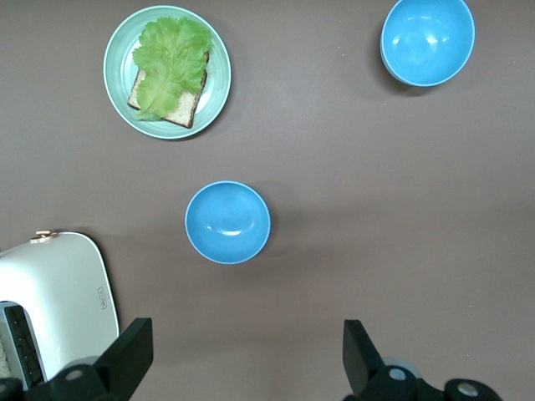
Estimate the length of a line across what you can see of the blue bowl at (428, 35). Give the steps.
True span ≈ 13.3 cm
Edges: (380, 43), (473, 43)
Span in pixels = 473 - 380 = 93 px
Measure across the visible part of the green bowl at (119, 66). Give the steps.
True span ≈ 19.8 cm
Edges: (104, 72), (230, 72)
Span in pixels = 230 - 104 = 126 px
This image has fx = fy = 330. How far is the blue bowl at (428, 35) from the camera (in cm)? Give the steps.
Depth = focal length * true span / span in pixels = 330 * 13.3 / 93 = 47.2 cm
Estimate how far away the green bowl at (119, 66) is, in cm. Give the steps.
Depth = focal length * true span / span in pixels = 330 * 19.8 / 126 = 51.9 cm
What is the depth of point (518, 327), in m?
0.589
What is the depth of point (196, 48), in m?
0.494
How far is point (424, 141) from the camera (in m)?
0.538
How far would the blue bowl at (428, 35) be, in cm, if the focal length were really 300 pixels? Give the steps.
Depth = focal length * true span / span in pixels = 300 * 13.3 / 93 = 42.9 cm
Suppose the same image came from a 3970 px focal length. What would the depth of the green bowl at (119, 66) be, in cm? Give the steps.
Depth = focal length * true span / span in pixels = 3970 * 19.8 / 126 = 623.9 cm
